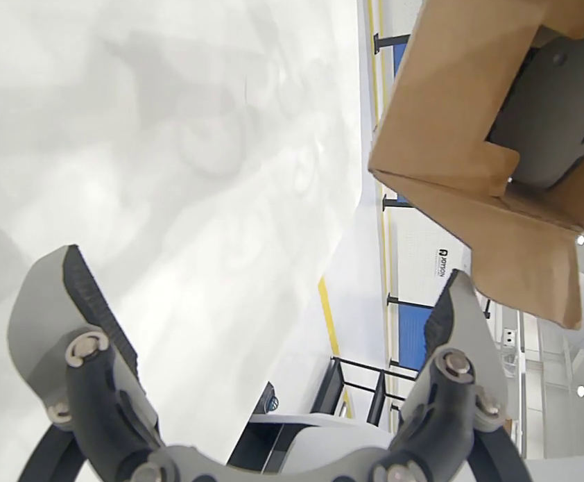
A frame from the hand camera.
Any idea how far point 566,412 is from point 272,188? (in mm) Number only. 5569
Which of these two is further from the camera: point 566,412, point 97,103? point 566,412
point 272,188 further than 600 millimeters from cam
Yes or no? No.
